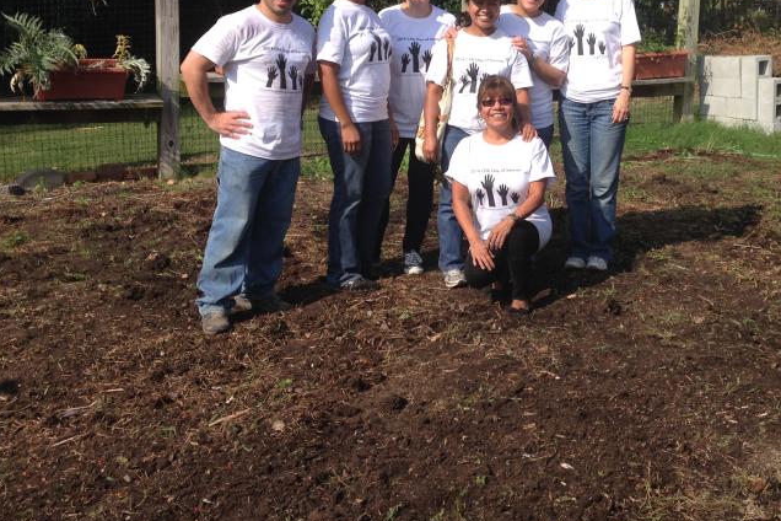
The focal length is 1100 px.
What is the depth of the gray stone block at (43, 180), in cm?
786.1
